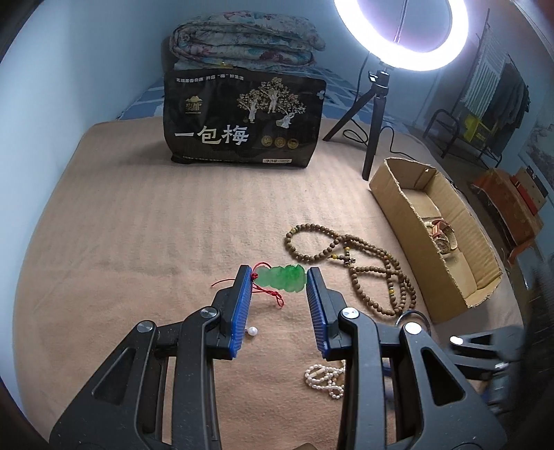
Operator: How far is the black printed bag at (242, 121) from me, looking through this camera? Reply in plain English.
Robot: The black printed bag at (242, 121) is at a depth of 11 in.
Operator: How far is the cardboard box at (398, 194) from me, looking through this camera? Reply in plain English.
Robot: The cardboard box at (398, 194) is at a depth of 10 in.
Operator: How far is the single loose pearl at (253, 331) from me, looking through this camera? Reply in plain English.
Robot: The single loose pearl at (253, 331) is at a depth of 7 in.
